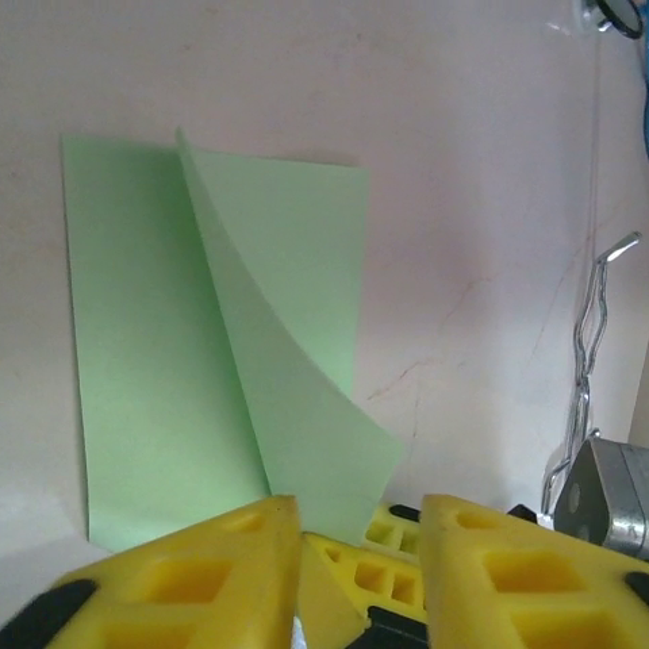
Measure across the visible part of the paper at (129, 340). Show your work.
Real size ≈ 4.1 cm
Edges: (76, 344), (225, 333)
Size in the image = √((225 − 76)² + (344 − 333)²) = 149 px
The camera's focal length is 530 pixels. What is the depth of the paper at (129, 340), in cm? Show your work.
Distance = focal length × real size / size in the image = 530 × 4.1 / 149 = 14.6 cm
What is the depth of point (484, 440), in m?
0.308
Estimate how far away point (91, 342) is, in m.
0.128
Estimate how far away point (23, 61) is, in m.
0.107
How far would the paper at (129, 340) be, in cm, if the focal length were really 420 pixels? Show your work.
Distance = focal length × real size / size in the image = 420 × 4.1 / 149 = 11.6 cm
